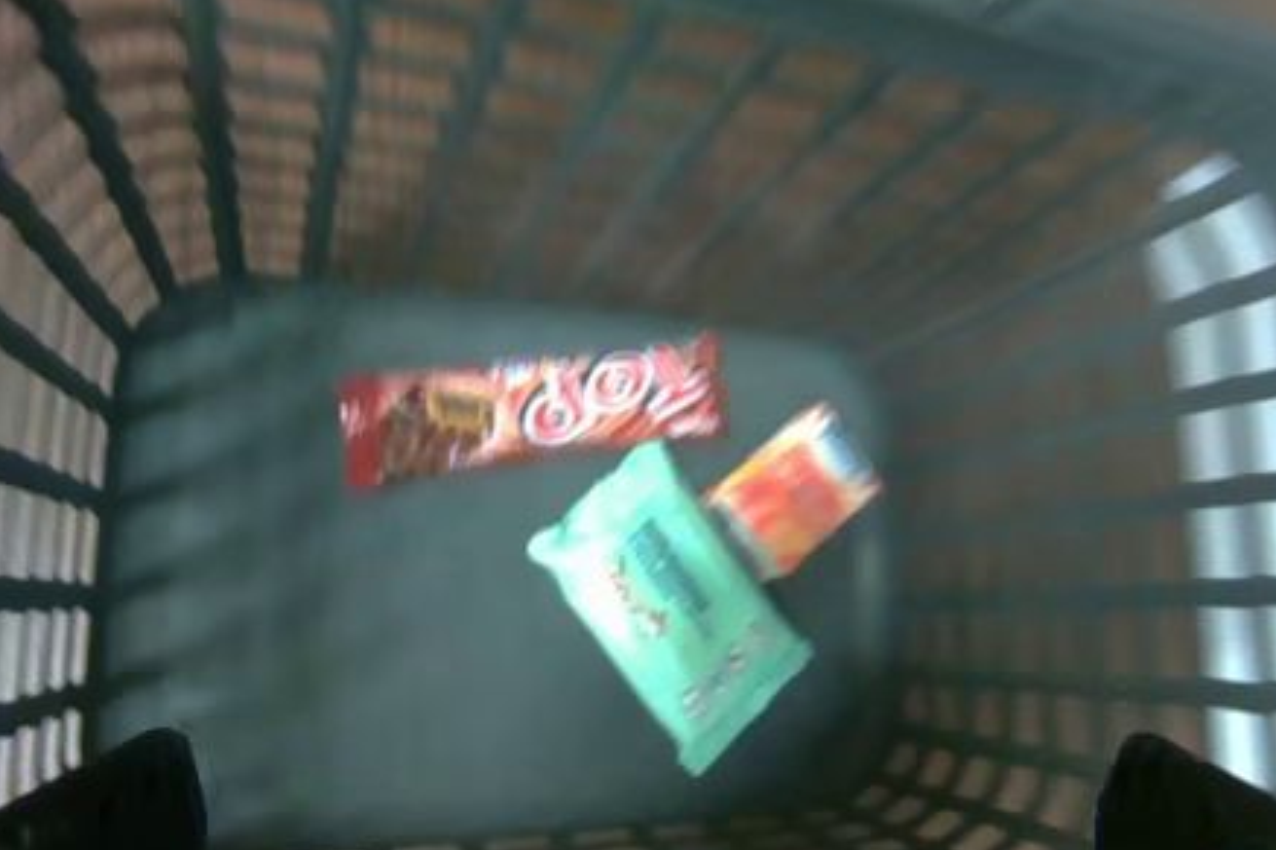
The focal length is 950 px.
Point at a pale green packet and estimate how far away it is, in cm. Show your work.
Location: (673, 606)
Edge pixels: (591, 492), (754, 716)
Size in the image = sqrt((754 - 591)^2 + (716 - 492)^2) = 277 px
True size: about 12.9 cm
Distance from the camera = focal length * true size / size in the image = 950 * 12.9 / 277 = 44.2 cm
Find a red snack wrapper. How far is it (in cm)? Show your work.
Location: (433, 422)
Edge pixels: (345, 433), (722, 386)
Size in the image = sqrt((722 - 345)^2 + (433 - 386)^2) = 380 px
True size: about 17.5 cm
Distance from the camera = focal length * true size / size in the image = 950 * 17.5 / 380 = 43.8 cm
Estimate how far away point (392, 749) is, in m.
0.392
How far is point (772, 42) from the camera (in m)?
0.257
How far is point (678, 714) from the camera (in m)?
0.426
